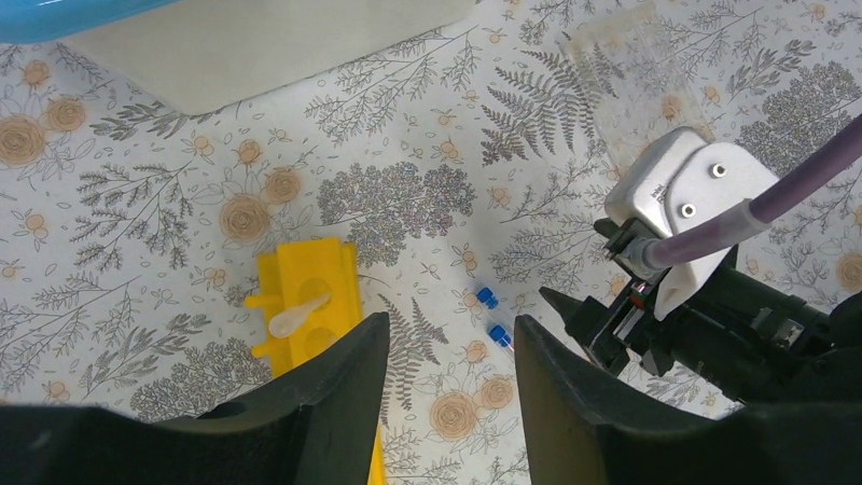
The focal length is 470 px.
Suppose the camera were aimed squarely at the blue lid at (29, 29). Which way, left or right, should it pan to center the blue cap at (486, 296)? right
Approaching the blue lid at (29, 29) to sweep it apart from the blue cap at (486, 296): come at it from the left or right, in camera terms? right
